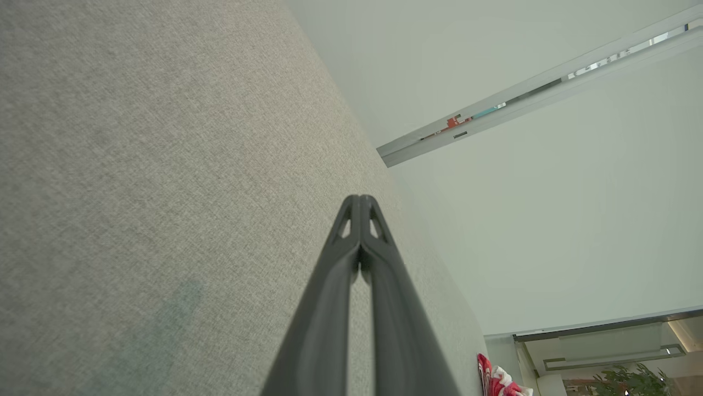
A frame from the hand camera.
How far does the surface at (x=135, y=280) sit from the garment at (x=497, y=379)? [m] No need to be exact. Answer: Around 0.61 m.
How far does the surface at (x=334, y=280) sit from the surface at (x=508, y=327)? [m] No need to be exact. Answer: Around 1.41 m.
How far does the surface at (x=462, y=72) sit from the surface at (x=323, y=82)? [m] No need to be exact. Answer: Around 0.43 m.
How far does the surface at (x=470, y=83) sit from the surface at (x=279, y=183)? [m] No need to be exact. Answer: Around 0.61 m.
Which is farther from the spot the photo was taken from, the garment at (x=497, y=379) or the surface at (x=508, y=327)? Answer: That's the surface at (x=508, y=327).
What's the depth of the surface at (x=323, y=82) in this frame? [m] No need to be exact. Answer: Its depth is about 0.36 m.
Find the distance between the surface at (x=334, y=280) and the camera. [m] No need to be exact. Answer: Around 0.07 m.
